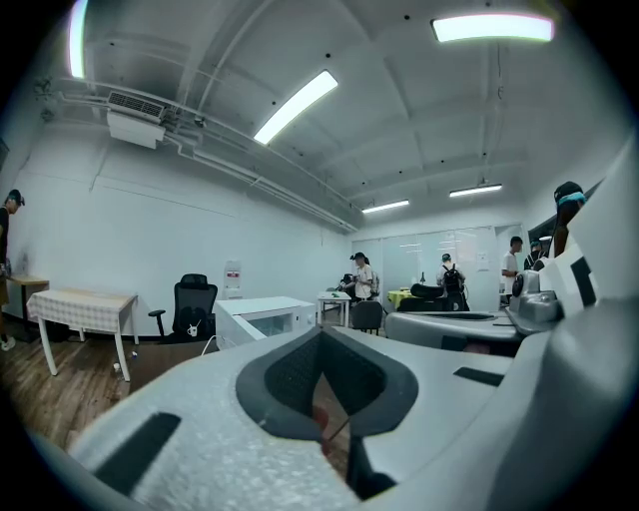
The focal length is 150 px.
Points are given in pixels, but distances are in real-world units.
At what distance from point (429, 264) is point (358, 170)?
3133mm

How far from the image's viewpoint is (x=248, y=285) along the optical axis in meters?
2.580

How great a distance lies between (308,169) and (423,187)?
3.235 metres

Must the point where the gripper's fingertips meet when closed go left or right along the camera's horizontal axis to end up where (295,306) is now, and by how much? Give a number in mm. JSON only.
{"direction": "left", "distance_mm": 132}

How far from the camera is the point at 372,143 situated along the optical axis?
2458 millimetres

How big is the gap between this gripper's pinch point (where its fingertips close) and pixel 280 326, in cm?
79.3

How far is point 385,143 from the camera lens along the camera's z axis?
251.0 cm

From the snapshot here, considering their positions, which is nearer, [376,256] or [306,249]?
[306,249]

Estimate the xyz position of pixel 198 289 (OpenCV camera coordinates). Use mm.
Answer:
(-1366, 419, 1401)

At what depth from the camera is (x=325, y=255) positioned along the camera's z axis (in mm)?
4370

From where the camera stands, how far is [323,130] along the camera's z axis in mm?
2328

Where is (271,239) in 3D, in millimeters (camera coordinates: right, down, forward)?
(-1012, -288, 3040)

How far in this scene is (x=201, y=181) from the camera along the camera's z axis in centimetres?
201.2

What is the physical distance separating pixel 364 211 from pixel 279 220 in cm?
216.0

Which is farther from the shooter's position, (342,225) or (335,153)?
(342,225)

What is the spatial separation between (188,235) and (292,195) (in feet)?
6.503

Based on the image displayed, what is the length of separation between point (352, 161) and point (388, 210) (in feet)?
7.175

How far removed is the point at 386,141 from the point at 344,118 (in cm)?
93.2

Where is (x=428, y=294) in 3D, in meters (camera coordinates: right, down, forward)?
(0.996, 0.386, 1.177)

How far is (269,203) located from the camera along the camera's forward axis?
3060 millimetres

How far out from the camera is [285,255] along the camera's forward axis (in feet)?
10.746

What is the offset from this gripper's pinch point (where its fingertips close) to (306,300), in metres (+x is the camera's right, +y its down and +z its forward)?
(-0.350, 1.146, 3.527)

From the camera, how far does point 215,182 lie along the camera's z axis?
2201mm

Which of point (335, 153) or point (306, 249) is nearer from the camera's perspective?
point (335, 153)

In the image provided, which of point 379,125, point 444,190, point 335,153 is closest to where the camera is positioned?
point 379,125

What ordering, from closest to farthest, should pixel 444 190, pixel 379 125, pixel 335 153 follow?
pixel 379 125 < pixel 335 153 < pixel 444 190

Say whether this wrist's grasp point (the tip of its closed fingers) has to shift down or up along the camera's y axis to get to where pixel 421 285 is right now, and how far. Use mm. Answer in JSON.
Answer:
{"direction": "down", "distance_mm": 249}
